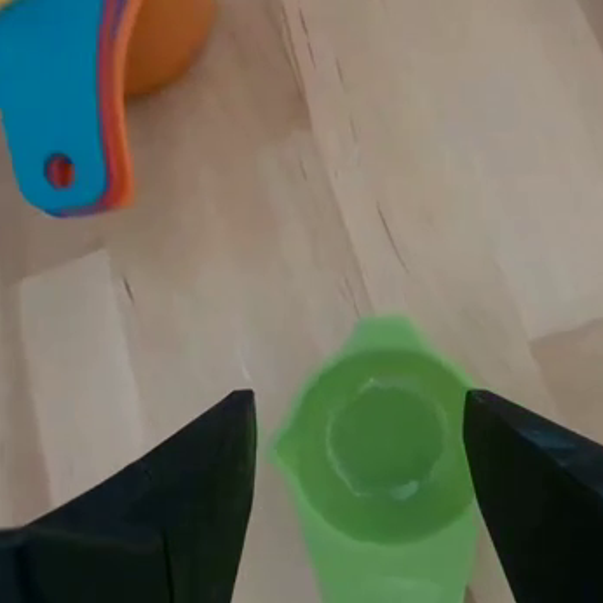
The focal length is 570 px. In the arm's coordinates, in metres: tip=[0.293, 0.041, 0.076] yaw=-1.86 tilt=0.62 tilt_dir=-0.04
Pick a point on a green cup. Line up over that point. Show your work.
Green cup: at (372, 440)
Going straight down, the gripper lands at: (386, 426)
Offset right in the image: about -0.005 m
Offset up in the image: about -0.004 m
Image right, in the arm's axes = (cos(yaw), sin(yaw)) = (cos(-1.86), sin(-1.86)) = (-0.285, -0.958)
Image up, in the arm's axes = (-sin(yaw), cos(yaw)) = (0.958, -0.285)
Move = offset right * image right + offset up * image up = -0.005 * (-0.285, -0.958) + (-0.004) * (0.958, -0.285) = (-0.002, 0.006) m
Goal = tip + move = (0.293, 0.041) + (-0.002, 0.006) = (0.291, 0.047) m
Length of the move = sqrt((-0.002)^2 + 0.006^2) = 0.006 m
Already lined up (within 0.02 m)? 0.006 < 0.02, so yes
